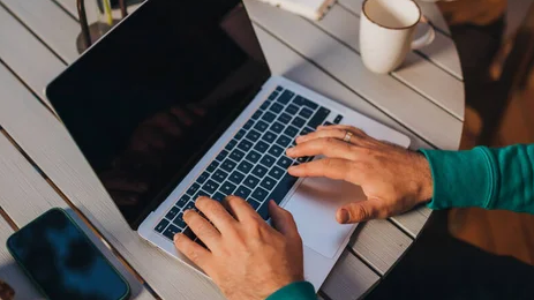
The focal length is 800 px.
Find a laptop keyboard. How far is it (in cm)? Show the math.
Location: (254, 158)
Edges: (166, 237), (314, 103)
Apparent span = √((314 - 166)² + (237 - 103)²) = 200 px
Real span ≈ 21.5 cm
Depth = focal length · real span / apparent span = 800 · 21.5 / 200 = 86.0 cm
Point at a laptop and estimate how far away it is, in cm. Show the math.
Location: (202, 115)
Edges: (102, 39), (351, 233)
Apparent span = √((351 - 102)² + (233 - 39)²) = 316 px
Real span ≈ 33.0 cm
Depth = focal length · real span / apparent span = 800 · 33.0 / 316 = 83.5 cm
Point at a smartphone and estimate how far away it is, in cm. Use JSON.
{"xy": [68, 269], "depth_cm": 77.3}
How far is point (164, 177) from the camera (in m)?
0.82
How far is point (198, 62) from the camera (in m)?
0.86
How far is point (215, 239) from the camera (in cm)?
77.6
